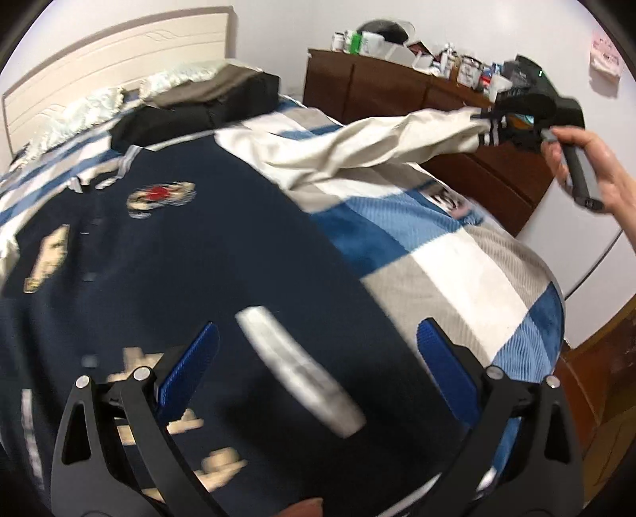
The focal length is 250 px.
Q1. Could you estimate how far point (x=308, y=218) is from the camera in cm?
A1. Roughly 26.8cm.

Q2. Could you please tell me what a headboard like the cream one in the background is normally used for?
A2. It is fixed at the head of a bed to support pillows and finish off the bed's look.

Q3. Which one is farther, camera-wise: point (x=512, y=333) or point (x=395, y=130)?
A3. Point (x=395, y=130).

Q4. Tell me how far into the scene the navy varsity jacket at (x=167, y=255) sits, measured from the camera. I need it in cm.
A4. Roughly 23.8cm.

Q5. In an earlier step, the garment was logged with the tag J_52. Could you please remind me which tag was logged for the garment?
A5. J_52

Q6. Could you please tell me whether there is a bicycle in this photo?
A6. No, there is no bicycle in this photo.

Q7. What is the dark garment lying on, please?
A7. A bed with checked bedding

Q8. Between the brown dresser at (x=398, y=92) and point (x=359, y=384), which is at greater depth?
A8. The brown dresser at (x=398, y=92).

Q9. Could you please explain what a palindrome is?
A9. A palindrome is a word or phrase that reads the same forwards and backwards.

